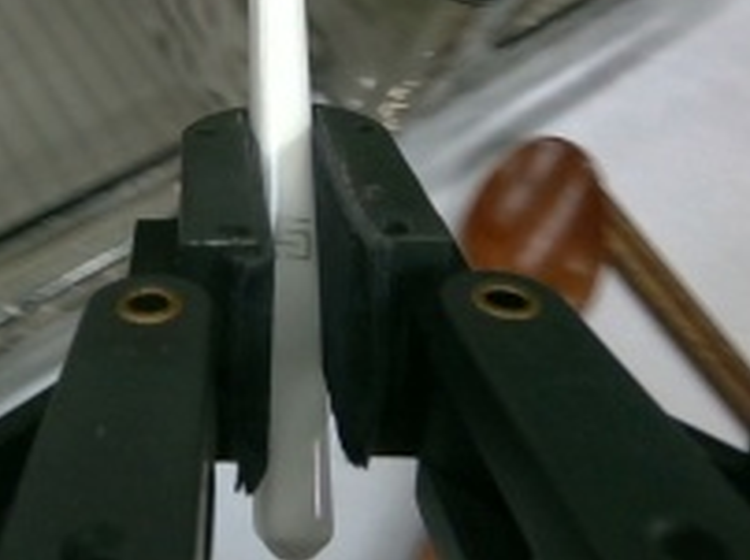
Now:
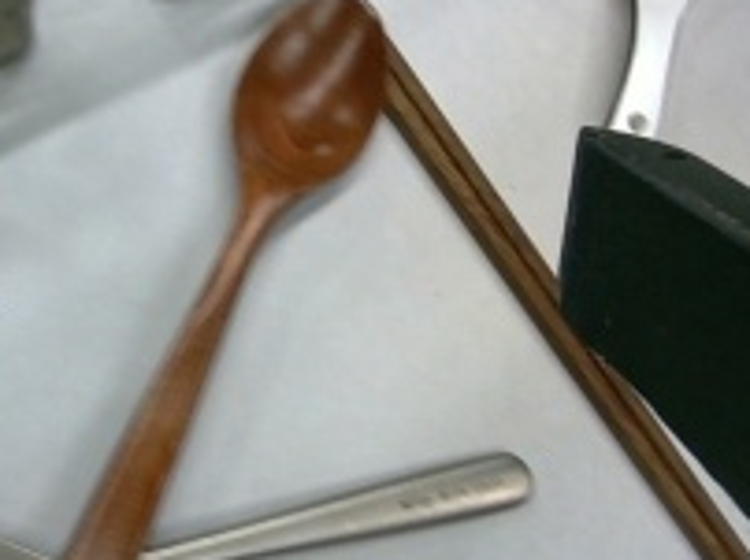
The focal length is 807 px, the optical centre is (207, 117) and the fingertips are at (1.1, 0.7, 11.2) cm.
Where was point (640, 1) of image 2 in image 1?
out of view
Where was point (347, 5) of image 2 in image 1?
[566, 153]
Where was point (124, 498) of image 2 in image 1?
out of view
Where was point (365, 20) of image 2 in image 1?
[586, 168]
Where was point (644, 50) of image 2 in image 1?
out of view
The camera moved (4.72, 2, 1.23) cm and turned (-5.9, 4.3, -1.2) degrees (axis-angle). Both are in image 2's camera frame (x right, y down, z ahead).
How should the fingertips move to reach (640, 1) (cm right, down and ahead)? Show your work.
Same point in image 1: out of view, so can't triangulate
Depth ≈ 26.6 cm
Right of the camera = (x - centre x) · depth / focal length = (640 - 207) · 26.6 / 807 = 14.3 cm
Down from the camera = (y - centre y) · depth / focal length = (1 - 117) · 26.6 / 807 = -3.8 cm
From the fingertips = (right, down, depth) - fingertips = (14.3, -3.8, 26.6) - (1.1, 0.7, 11.2) = (13.2, -4.5, 15.4) cm
Between the fingers? no
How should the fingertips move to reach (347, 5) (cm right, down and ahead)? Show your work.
Same point in image 1: (566, 153)
Lens distortion: small
With the camera's turn undone = (566, 153) rotated by (5.9, -4.3, 1.2) degrees = (496, 77)
Parallax in x = 496 - 347 = 149 px
Pixels from centre = 496 - 207 = 289 px
Depth = (focal length · move right - pixels from centre · move ahead) / parallax = (807 · 4.72 - 289 · 1.23) / 149 = (3809.04 - 355.47) / 149 = 3453.57 / 149 = 23.2 cm
Right of the camera = (x - centre x) · depth / focal length = (347 - 207) · 23.2 / 807 = 4.0 cm
Down from the camera = (y - centre y) · depth / focal length = (5 - 117) · 23.2 / 807 = -3.2 cm
From the fingertips = (right, down, depth) - fingertips = (4.0, -3.2, 23.2) - (1.1, 0.7, 11.2) = (2.9, -3.9, 12.0) cm
Between the fingers? no
